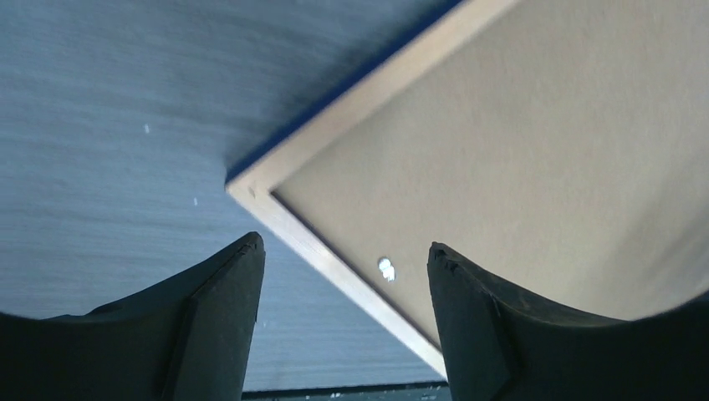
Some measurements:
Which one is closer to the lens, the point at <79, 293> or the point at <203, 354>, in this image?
the point at <203, 354>
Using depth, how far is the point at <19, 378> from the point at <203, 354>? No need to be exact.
~5 cm
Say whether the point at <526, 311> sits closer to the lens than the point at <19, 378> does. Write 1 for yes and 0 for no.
0
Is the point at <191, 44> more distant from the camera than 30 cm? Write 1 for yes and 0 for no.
0
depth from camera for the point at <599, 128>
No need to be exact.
~24 cm
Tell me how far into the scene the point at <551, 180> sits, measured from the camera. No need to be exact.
~25 cm
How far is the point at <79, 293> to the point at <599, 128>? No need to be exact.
~34 cm
